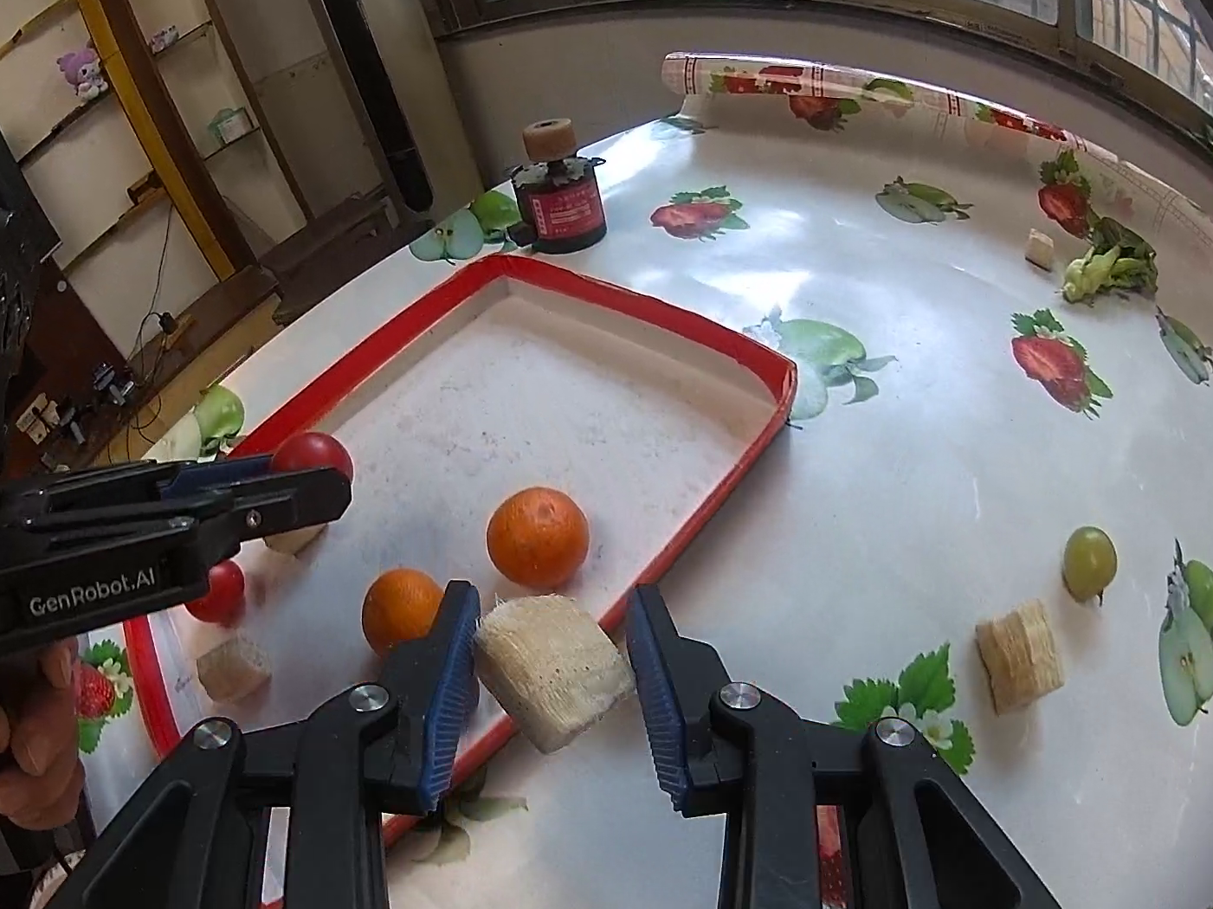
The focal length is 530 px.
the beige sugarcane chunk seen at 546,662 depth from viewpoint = 102 mm
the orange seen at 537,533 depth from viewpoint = 179 mm
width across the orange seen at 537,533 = 36 mm
